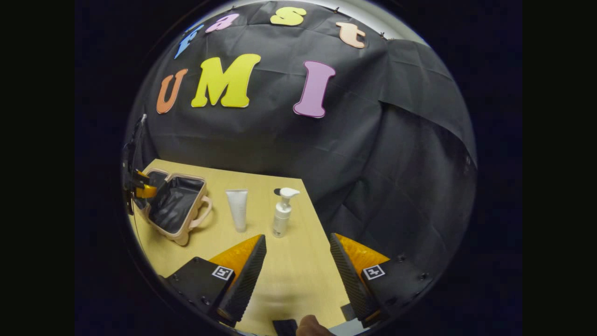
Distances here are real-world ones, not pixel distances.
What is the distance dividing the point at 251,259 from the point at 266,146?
703mm

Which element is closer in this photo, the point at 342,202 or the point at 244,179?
the point at 244,179

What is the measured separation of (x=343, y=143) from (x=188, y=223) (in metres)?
0.84

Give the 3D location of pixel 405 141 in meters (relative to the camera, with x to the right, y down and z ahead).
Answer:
(0.581, -0.245, 0.642)

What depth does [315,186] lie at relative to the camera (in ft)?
3.08

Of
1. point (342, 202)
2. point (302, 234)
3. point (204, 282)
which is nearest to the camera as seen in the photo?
point (204, 282)

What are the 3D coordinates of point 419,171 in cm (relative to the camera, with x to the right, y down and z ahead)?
(60.8, -6.2, 57.3)

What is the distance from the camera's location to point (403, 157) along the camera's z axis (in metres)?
0.66

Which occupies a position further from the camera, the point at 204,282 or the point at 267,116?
the point at 267,116

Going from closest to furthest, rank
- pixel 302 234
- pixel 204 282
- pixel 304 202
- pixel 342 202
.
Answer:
pixel 204 282 < pixel 302 234 < pixel 304 202 < pixel 342 202

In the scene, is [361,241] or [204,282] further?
[361,241]

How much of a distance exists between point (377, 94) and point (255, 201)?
3.073 ft

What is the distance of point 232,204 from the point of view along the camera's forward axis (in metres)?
0.39

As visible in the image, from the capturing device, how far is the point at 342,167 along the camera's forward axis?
89.8 centimetres

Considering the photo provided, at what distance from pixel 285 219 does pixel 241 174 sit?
0.47 metres

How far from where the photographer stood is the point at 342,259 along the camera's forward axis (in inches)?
4.01

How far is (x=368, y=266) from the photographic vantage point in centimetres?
8.2

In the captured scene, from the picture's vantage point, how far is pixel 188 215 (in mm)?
373

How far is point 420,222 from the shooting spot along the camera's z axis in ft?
1.75

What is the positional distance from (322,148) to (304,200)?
0.34m

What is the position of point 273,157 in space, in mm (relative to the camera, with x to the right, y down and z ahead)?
(-118, -145, 778)

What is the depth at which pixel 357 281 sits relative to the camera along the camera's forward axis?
0.07 metres

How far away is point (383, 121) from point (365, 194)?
1.737 feet
